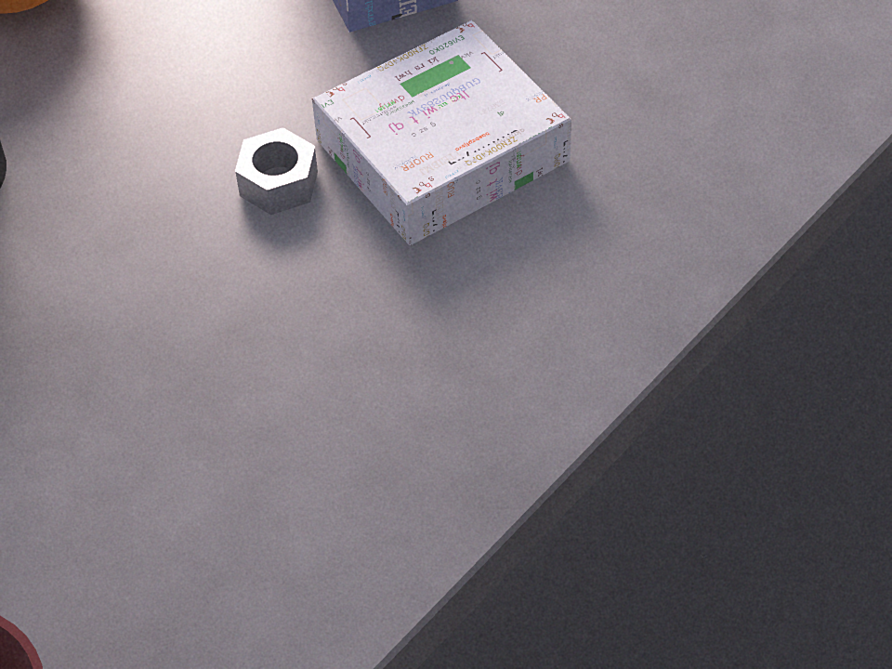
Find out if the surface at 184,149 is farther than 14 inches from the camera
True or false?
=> True
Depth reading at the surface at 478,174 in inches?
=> 32.3 inches
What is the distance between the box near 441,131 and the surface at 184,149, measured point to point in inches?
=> 4.8 inches
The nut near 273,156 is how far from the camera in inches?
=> 33.6 inches
